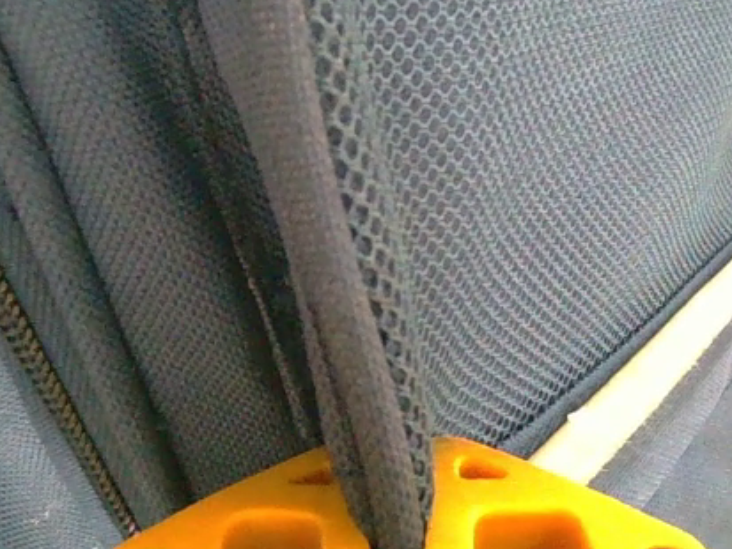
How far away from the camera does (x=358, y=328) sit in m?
0.068

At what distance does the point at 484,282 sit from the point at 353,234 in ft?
0.122

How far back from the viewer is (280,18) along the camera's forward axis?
0.061m

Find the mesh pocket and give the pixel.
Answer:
[575, 115]

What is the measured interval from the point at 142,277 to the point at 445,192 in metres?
0.039

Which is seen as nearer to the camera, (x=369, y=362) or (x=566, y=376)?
(x=369, y=362)

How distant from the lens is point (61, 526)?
0.161m

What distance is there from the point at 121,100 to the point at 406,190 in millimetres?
35

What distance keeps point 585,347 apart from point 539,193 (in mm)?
35

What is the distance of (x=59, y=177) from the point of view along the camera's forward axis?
0.084 metres

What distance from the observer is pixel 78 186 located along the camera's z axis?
0.271ft

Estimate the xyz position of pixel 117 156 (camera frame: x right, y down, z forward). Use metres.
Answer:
(-0.029, -0.014, 0.081)

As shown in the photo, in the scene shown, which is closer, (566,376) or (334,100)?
(334,100)

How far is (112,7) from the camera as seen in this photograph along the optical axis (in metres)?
0.077

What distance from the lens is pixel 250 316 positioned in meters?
0.090

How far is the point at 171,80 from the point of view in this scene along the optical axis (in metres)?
0.080

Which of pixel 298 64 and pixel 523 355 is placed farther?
pixel 523 355

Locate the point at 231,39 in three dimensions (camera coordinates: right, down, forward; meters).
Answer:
(-0.013, -0.023, 0.066)
